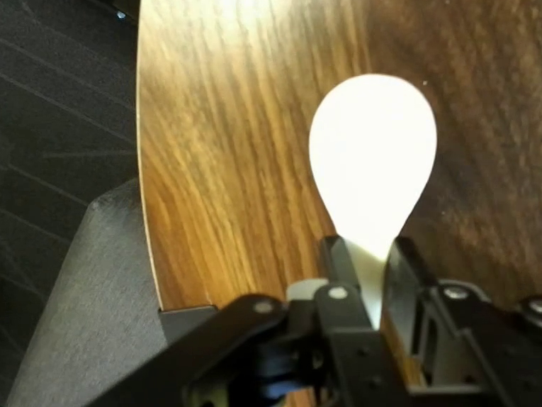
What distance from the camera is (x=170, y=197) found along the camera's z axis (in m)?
0.22

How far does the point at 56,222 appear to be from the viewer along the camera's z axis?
1413 millimetres

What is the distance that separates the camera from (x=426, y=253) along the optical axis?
0.21m

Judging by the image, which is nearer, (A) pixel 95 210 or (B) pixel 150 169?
(B) pixel 150 169

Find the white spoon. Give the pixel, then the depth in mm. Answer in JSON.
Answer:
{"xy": [374, 149], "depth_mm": 174}

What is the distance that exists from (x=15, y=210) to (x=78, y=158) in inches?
9.95

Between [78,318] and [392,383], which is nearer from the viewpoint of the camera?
[392,383]

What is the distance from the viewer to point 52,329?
106.6 cm

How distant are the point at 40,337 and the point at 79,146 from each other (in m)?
0.49

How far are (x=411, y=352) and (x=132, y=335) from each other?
946mm

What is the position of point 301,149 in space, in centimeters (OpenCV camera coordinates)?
(1.2, -2.1, 20.5)

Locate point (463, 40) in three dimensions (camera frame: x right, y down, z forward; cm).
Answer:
(6.8, -5.8, 18.6)

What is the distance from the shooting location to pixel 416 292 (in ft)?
0.44

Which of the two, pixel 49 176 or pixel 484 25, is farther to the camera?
pixel 49 176

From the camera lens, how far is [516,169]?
0.20 m

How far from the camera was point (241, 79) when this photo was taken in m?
0.20

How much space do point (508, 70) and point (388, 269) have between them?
0.284ft

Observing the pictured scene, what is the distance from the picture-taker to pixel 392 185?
173 millimetres
